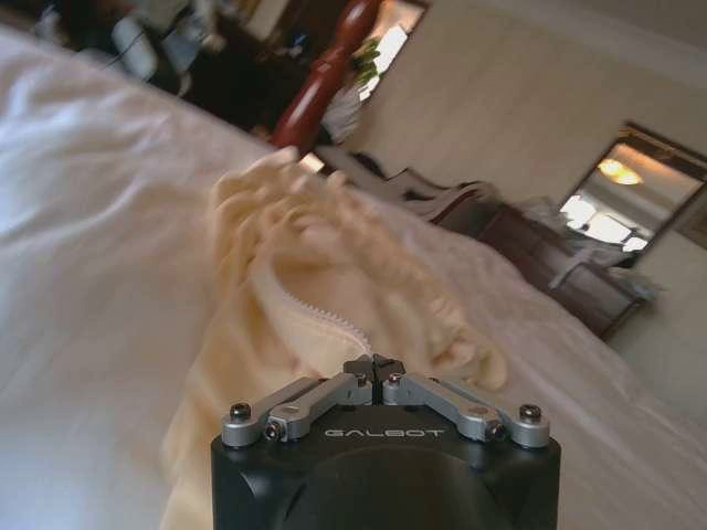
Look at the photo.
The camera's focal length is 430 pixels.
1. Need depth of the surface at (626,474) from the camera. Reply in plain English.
The z-distance from the camera to the surface at (626,474) is 0.52 m.
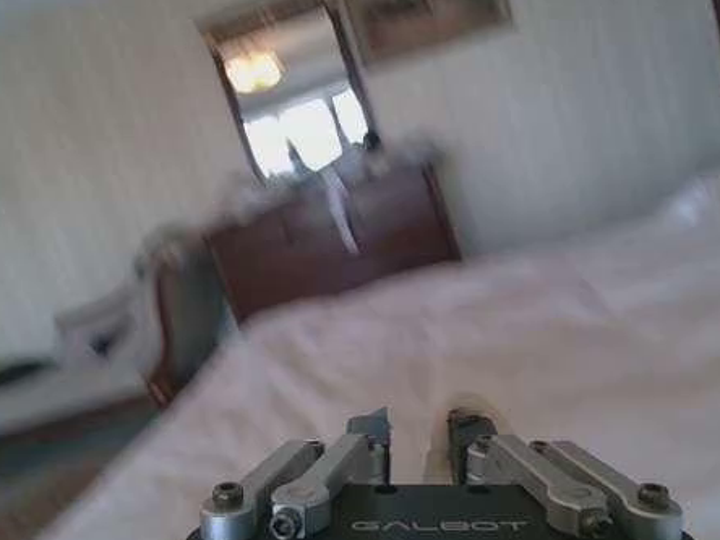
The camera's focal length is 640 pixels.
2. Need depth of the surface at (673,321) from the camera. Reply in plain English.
The z-distance from the camera to the surface at (673,321) is 0.79 m.
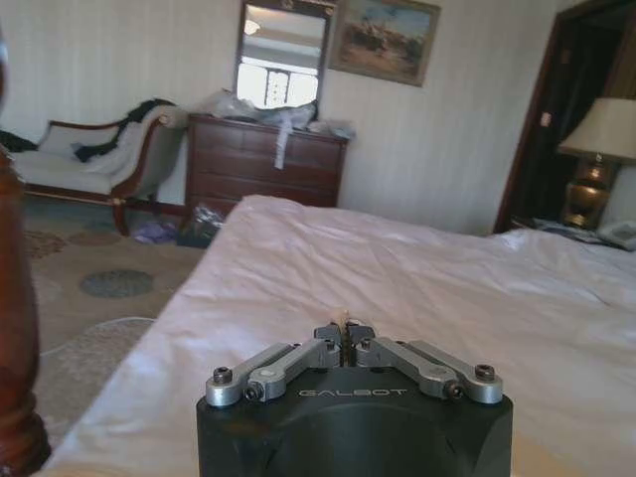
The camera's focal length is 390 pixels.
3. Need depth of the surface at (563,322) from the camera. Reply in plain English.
The z-distance from the camera to the surface at (563,322) is 0.85 m.
